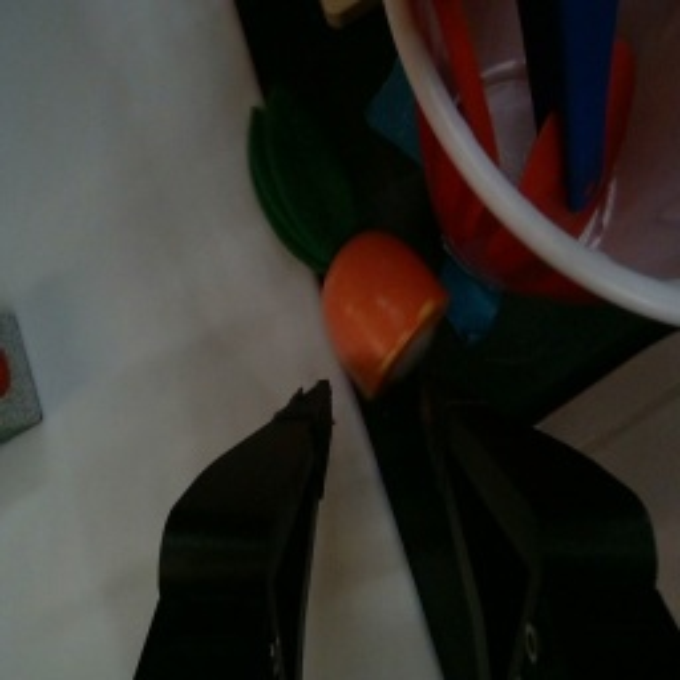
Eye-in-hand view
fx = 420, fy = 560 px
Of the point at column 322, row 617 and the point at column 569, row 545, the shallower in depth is the point at column 569, row 545.
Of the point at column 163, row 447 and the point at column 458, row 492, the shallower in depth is the point at column 458, row 492.
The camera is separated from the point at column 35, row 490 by 16.2cm.
